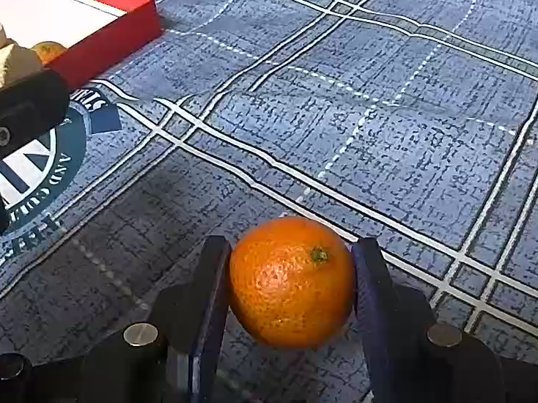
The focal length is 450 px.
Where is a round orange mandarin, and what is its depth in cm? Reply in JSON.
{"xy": [291, 292], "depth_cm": 9.7}
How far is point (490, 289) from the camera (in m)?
0.147
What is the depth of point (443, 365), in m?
0.069
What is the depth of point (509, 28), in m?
0.276
